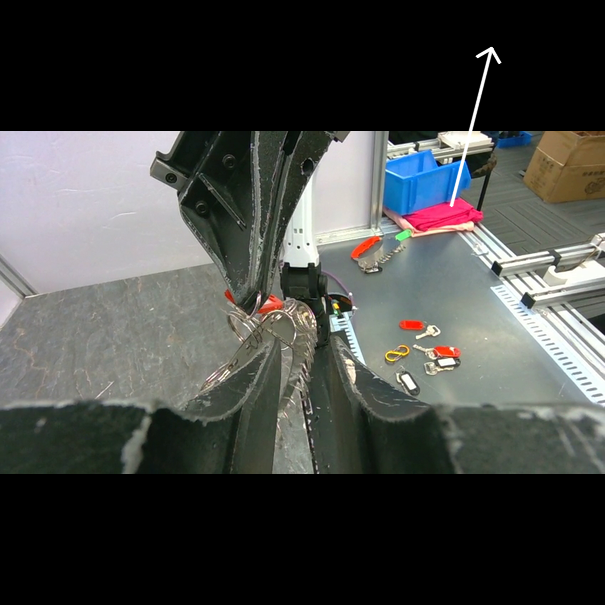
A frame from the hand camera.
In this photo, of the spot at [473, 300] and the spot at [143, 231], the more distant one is the spot at [143, 231].
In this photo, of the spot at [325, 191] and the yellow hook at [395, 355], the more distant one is the spot at [325, 191].
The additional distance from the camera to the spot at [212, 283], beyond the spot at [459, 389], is 27.1 centimetres.
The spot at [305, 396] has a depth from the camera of 55.7 centimetres.
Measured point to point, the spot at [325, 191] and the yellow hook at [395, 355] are 47.8 centimetres apart.
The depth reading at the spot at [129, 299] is 79.2 centimetres.
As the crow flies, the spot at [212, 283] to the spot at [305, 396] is 41.4 centimetres.
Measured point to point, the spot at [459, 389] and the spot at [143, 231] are 83.2 centimetres apart.
